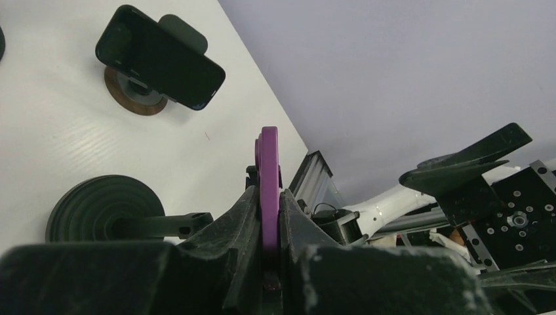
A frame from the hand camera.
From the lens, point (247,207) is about 11.0 cm away.
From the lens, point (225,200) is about 49.6 cm away.
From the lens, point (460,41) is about 59.3 cm away.
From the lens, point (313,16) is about 66.1 cm away.
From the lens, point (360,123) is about 75.8 cm away.
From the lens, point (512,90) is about 60.7 cm away.
